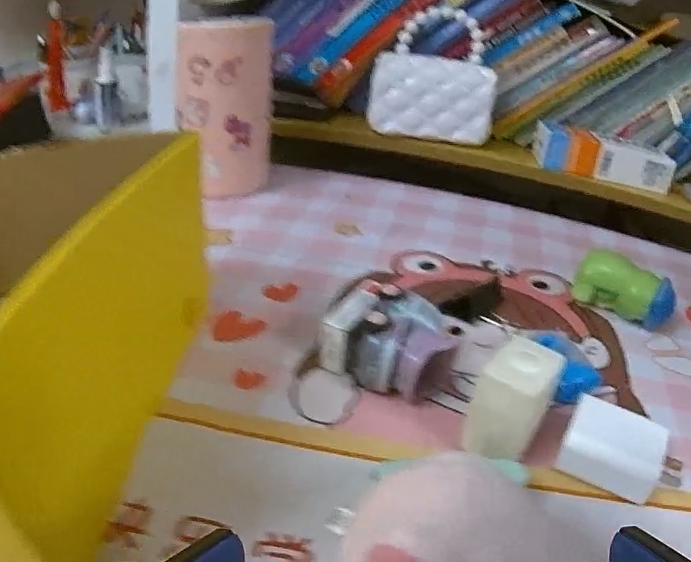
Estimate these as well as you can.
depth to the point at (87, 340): 19.9 centimeters
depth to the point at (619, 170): 52.8 centimeters
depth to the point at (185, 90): 46.7 centimeters
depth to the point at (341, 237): 45.5 centimeters
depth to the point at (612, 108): 55.1 centimeters
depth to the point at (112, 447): 22.3 centimeters
